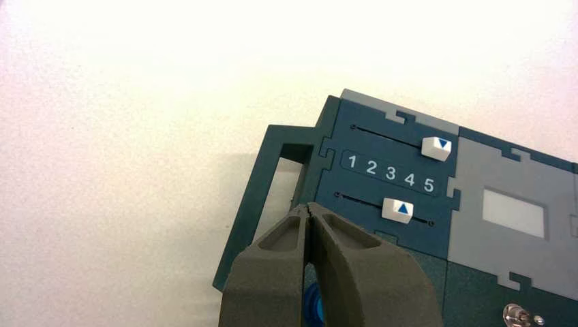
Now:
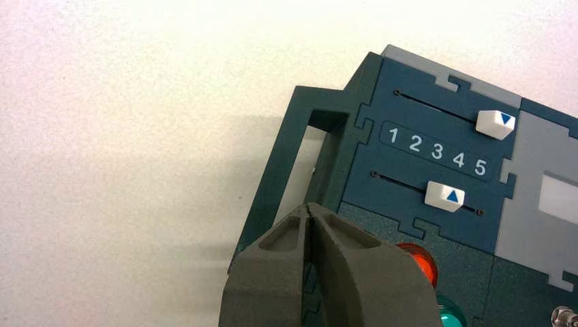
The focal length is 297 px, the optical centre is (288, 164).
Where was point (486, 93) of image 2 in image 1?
[428, 124]
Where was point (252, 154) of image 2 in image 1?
[237, 187]
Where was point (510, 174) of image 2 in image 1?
[455, 190]
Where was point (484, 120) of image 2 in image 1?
[427, 145]
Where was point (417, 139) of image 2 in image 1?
[373, 163]
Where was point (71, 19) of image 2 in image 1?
[81, 79]
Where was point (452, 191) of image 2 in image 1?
[402, 204]
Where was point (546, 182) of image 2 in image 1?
[488, 195]
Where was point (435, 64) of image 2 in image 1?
[386, 103]
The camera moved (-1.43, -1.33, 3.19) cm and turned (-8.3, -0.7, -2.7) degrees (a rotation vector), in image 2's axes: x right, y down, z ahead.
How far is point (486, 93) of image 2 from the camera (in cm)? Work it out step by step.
Match in image 1: (428, 124)
Lens distortion: small
With the camera's turn undone = (428, 124) rotated by (8.3, 0.7, 2.7) degrees = (439, 86)
Parallax in x = 439 − 486 = -47 px
Pixels from centre = 439 − 288 = 151 px
Depth = (focal length × move right − pixels from centre × move ahead) / parallax = (297 × (-1.43) − 151 × 3.19) / (-47) = (-424.71 − 481.69) / (-47) = -906.4 / (-47) = 19.3 cm
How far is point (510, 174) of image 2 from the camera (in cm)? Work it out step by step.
Match in image 1: (455, 190)
Lens distortion: small
With the camera's turn undone = (455, 190) rotated by (8.3, 0.7, 2.7) degrees = (459, 155)
Parallax in x = 459 − 510 = -51 px
Pixels from centre = 459 − 288 = 171 px
Depth = (focal length × move right − pixels from centre × move ahead) / parallax = (297 × (-1.43) − 171 × 3.19) / (-51) = (-424.71 − 545.49) / (-51) = -970.2 / (-51) = 19.0 cm
